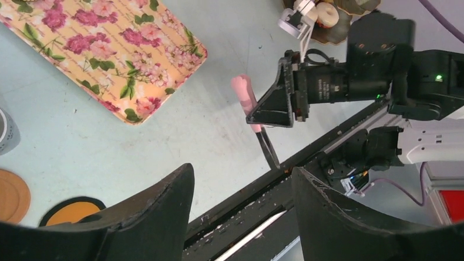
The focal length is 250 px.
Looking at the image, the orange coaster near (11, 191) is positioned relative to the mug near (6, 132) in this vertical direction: down.
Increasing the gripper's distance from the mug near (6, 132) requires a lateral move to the right.
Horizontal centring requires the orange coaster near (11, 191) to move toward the right.
